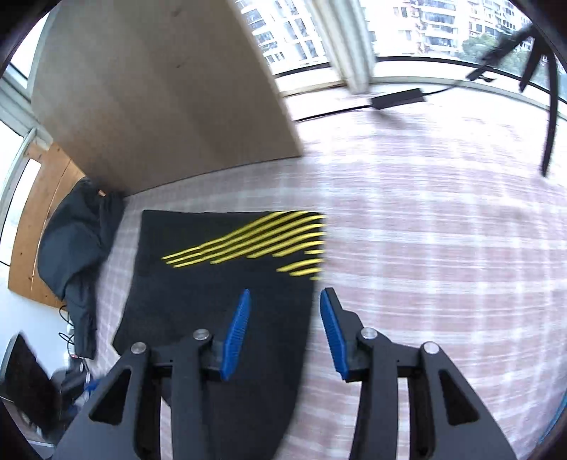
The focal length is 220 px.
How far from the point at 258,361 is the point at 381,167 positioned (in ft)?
0.714

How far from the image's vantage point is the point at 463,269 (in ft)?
0.431

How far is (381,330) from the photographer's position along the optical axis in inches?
5.75

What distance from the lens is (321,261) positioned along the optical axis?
0.186 m

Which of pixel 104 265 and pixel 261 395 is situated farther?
pixel 104 265

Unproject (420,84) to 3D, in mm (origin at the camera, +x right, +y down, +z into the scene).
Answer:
(199, -218, 215)

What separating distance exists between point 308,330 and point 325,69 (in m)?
0.358

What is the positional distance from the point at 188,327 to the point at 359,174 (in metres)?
0.248

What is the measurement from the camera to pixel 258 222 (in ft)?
0.725

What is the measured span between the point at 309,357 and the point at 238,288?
0.095 metres

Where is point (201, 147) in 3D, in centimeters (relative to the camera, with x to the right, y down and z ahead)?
(-10.9, -11.4, 25.6)

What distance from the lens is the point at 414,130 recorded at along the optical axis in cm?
18.8

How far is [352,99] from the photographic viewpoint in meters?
0.245

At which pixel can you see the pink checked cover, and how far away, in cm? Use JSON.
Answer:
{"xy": [425, 248], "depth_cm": 15.2}

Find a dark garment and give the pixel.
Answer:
(76,244)

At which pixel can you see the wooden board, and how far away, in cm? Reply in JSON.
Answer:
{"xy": [156, 106], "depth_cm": 19.5}

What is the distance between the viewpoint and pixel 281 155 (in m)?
0.243

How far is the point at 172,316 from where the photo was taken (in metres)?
0.230

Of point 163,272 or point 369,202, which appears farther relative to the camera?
point 163,272

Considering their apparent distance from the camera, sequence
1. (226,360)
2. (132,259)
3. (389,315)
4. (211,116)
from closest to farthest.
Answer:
(226,360) < (389,315) < (211,116) < (132,259)
